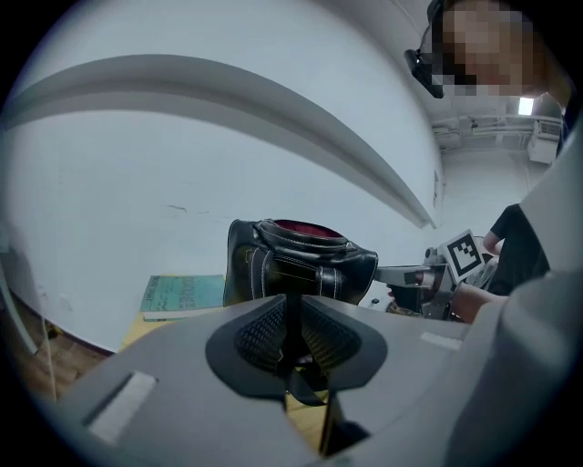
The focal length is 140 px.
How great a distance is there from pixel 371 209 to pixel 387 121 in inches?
24.08

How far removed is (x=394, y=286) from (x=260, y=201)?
21.01 inches

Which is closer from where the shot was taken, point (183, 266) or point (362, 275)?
point (362, 275)

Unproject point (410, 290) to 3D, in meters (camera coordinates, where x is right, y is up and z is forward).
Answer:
(0.202, -0.103, 0.183)

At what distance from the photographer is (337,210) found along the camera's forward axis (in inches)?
30.50

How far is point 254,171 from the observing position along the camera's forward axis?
0.530 metres

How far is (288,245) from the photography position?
0.574 ft

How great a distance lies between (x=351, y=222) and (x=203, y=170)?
0.839 m

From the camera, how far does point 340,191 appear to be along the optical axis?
76.3cm

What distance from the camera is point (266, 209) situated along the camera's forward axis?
582 mm

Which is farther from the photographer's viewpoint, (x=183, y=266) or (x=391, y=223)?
(x=391, y=223)

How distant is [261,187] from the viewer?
557 millimetres

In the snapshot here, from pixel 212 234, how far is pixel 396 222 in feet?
4.881

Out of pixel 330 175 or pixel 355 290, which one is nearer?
pixel 355 290

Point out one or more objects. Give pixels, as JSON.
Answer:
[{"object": "bag", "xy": [301, 264]}]

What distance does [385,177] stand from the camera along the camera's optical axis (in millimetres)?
852

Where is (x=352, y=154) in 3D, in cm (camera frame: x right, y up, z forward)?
(35.1, 45.3, 71.9)

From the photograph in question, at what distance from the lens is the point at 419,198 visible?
3.343ft
